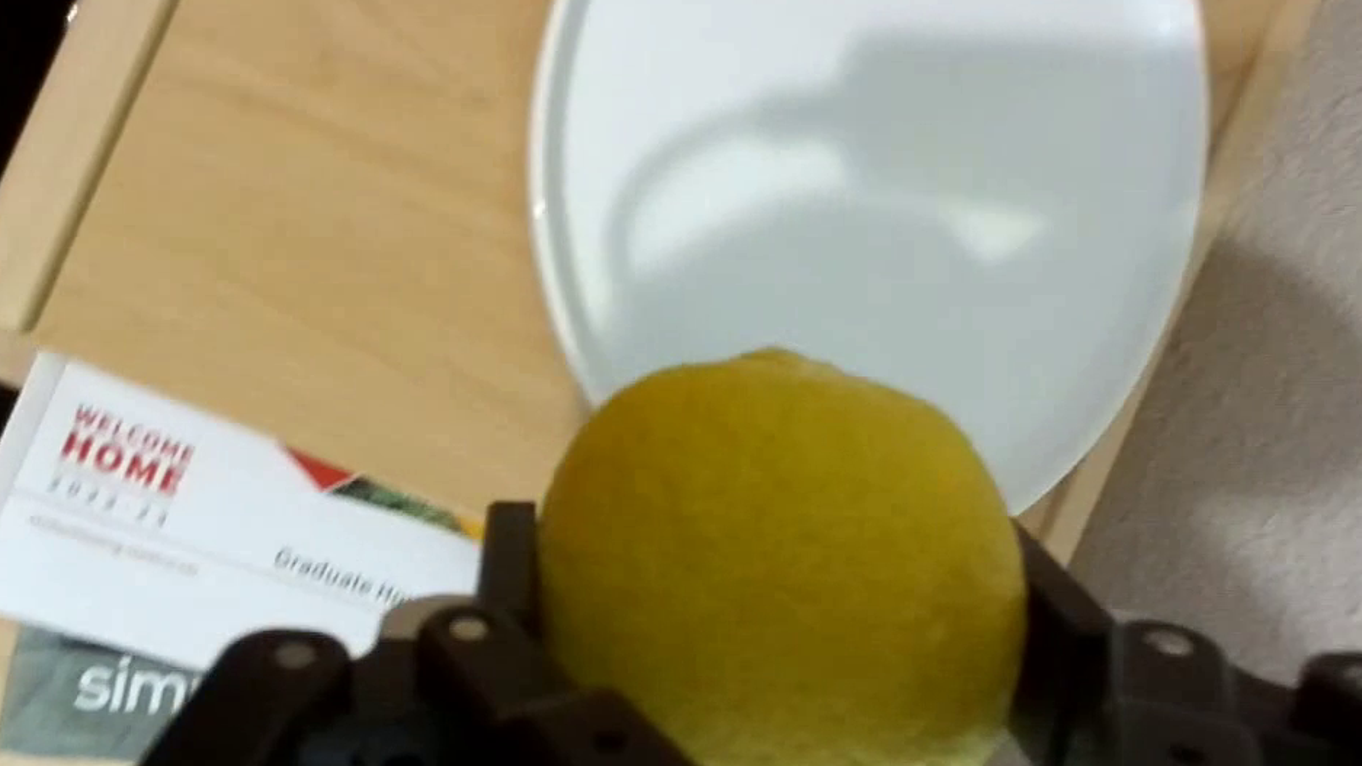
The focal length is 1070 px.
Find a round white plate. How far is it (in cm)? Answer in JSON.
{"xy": [865, 160], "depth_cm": 35.7}
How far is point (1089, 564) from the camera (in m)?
0.536
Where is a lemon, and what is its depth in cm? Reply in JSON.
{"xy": [781, 570], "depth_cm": 12.7}
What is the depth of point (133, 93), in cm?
27.1
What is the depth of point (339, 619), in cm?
35.0
